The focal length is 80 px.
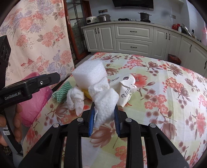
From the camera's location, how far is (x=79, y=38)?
5.867 feet

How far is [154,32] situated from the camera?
0.950 meters

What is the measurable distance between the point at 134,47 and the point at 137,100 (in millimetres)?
1484

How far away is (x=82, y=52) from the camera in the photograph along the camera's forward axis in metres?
1.957

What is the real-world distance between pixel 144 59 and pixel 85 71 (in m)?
0.290

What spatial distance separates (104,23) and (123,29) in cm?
39.5

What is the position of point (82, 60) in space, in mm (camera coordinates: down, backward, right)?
(-600, -1818, -530)

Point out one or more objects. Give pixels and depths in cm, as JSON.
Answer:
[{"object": "white paper wad", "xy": [105, 103], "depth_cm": 10.2}, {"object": "foam block", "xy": [89, 74], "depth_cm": 16.3}]

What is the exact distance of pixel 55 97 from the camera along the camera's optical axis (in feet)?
0.700

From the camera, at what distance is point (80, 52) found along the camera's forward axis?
1.960 metres

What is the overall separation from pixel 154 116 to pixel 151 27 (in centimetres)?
148.7

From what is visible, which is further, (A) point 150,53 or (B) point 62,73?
(A) point 150,53

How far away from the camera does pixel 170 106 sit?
5.95 inches

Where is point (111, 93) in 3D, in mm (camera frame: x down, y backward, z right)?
(11, -111, 10)

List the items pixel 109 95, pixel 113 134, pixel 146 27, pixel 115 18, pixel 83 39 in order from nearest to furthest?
pixel 109 95
pixel 113 134
pixel 146 27
pixel 115 18
pixel 83 39

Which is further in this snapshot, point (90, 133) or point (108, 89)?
point (108, 89)

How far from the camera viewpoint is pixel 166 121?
12.9cm

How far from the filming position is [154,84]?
21.3cm
